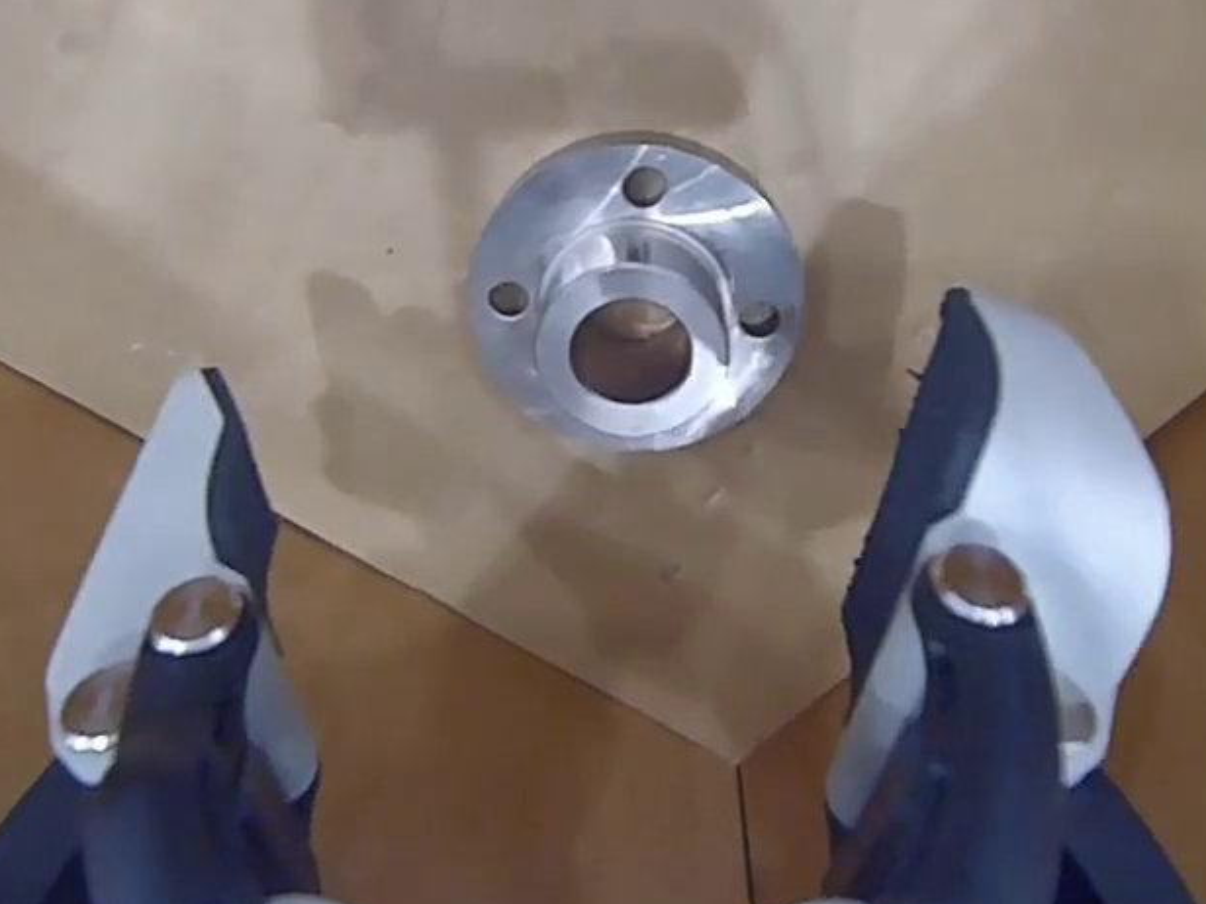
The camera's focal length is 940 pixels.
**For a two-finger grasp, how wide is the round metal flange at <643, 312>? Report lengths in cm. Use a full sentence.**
The true width of the round metal flange at <643, 312> is 5.5 cm.

